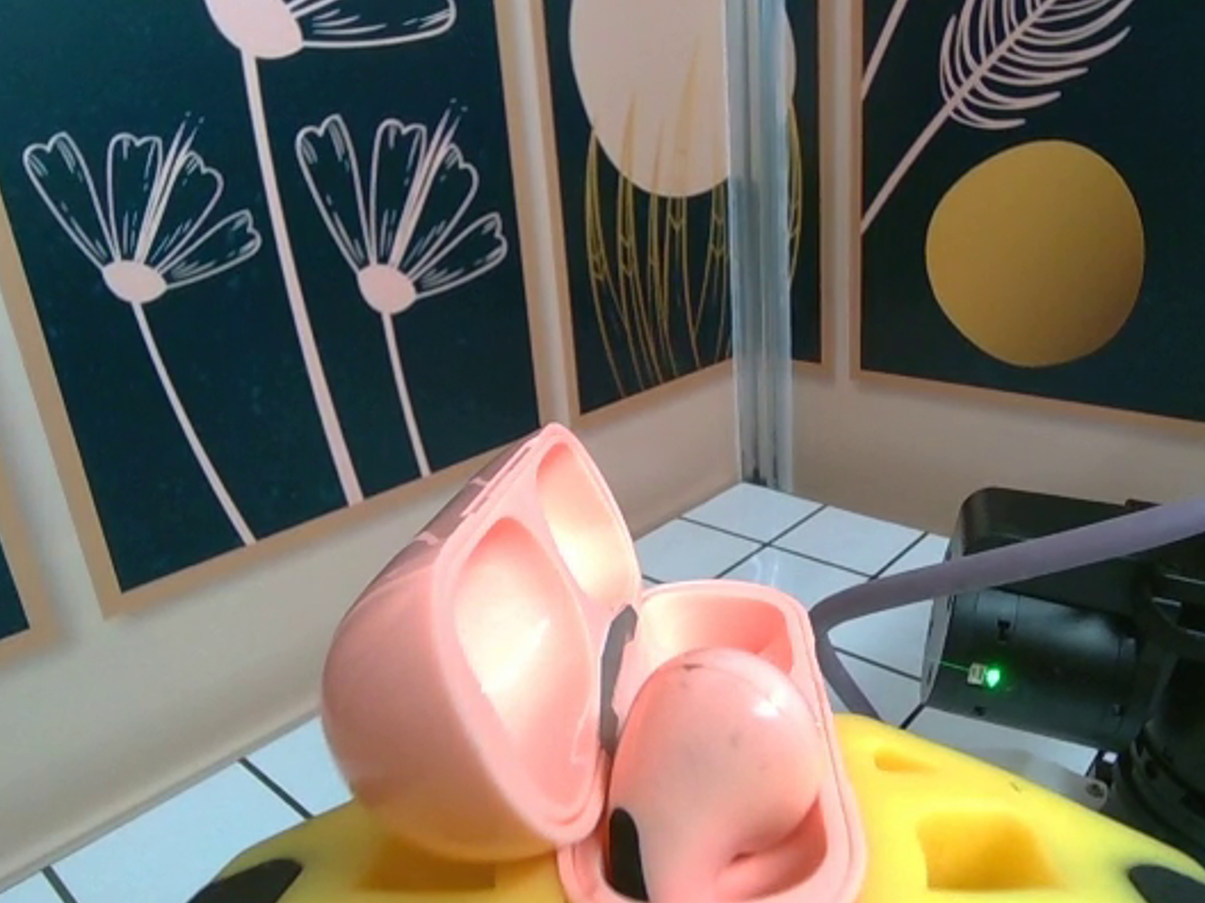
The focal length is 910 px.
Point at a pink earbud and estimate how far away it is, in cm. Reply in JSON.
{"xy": [717, 760], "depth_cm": 6.5}
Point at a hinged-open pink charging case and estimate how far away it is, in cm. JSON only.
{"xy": [459, 712], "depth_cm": 5.8}
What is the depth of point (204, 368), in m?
0.507
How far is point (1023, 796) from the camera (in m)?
0.071
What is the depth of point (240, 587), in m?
0.545
